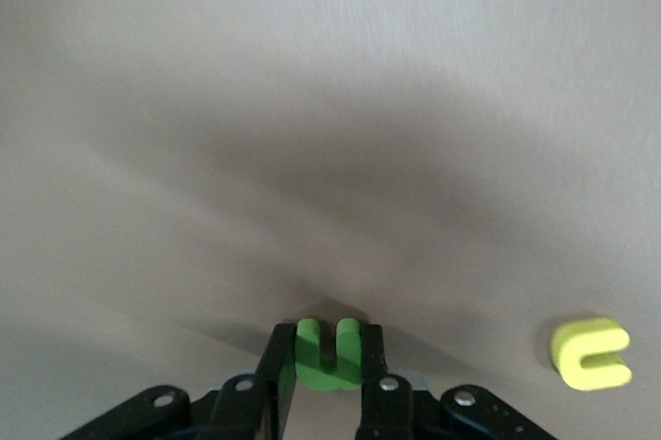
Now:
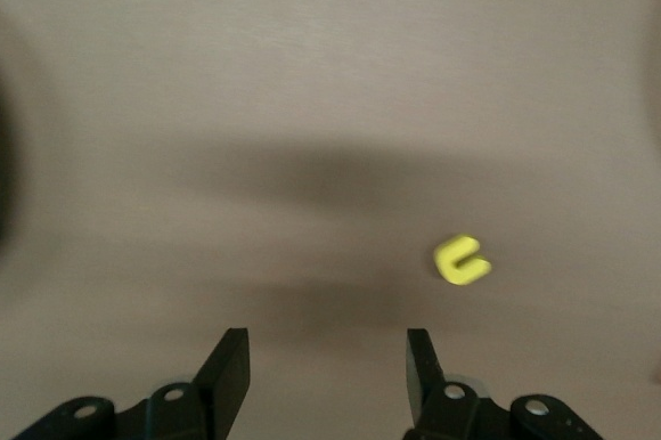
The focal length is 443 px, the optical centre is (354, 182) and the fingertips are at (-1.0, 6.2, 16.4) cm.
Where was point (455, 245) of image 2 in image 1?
[594, 333]
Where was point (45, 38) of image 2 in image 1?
out of view
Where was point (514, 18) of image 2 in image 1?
out of view
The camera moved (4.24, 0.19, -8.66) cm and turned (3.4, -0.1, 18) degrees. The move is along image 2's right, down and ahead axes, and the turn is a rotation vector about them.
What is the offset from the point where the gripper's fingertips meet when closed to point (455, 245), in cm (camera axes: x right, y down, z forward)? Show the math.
Match in image 1: (594, 333)
Lens distortion: small
Without the rotation = (594, 333) rotated by (-3.4, 0.1, -18) degrees = (639, 279)
Parallax in x = 639 − 455 = 184 px
Pixels from centre = 639 − 354 = 285 px
Depth = (focal length × move right − pixels from centre × move ahead) ÷ parallax = (443 × 4.24 − 285 × (-8.66)) ÷ 184 = (1878.32 − (-2468.1)) ÷ 184 = 4346.42 ÷ 184 = 23.6 cm
Right of the camera = (x − centre x) × depth ÷ focal length = (455 − 354) × 23.6 ÷ 443 = 5.4 cm
Down from the camera = (y − centre y) × depth ÷ focal length = (245 − 182) × 23.6 ÷ 443 = 3.4 cm
Offset = (right, down, depth) − fingertips = (5.4, 3.4, 23.6) − (-1.0, 6.2, 16.4) = (6.4, -2.8, 7.2) cm
If I closed now, would that point be between the fingertips? no
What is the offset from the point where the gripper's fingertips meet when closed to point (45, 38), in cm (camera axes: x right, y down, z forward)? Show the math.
Match in image 1: out of view, so can't triangulate
Depth ≈ 21.5 cm
Right of the camera ≈ -15.2 cm
Down from the camera ≈ -7.1 cm
Offset = (right, down, depth) − fingertips = (-15.2, -7.1, 21.5) − (-1.0, 6.2, 16.4) = (-14.2, -13.3, 5.1) cm
If I closed now, would that point be between the fingertips? no
